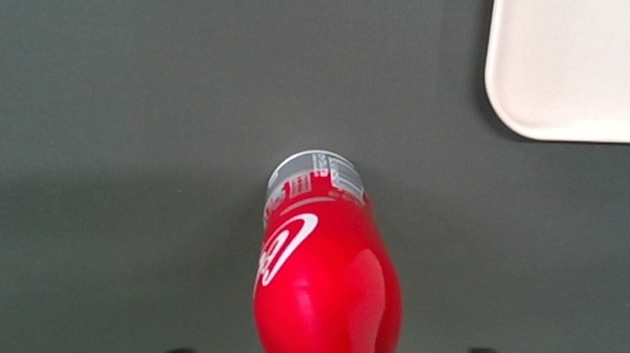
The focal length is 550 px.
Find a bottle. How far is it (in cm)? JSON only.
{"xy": [327, 303], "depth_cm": 17.3}
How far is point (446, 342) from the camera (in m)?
0.338
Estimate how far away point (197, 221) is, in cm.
29.1
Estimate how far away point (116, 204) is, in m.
0.282
